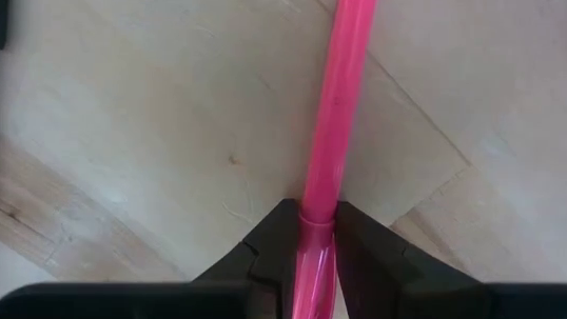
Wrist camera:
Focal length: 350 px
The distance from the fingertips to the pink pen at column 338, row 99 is 39 mm.
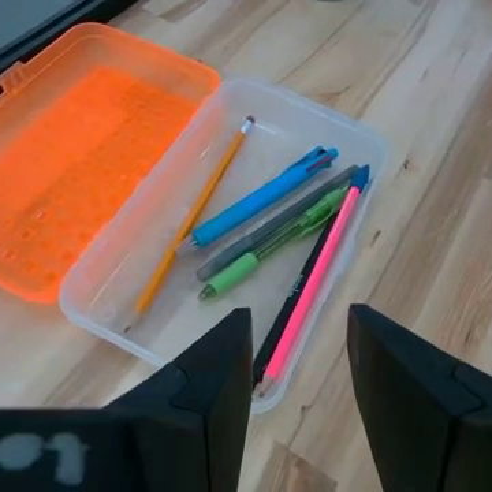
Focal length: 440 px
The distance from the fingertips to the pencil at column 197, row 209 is 207 mm.
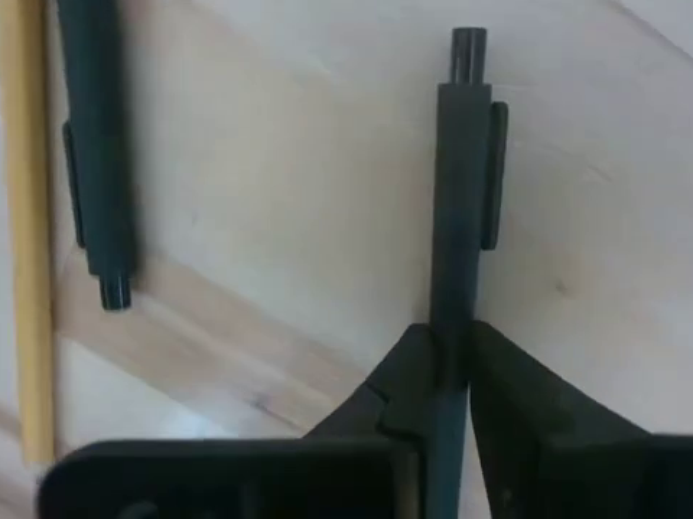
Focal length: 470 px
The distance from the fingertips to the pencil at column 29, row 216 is 89 mm.
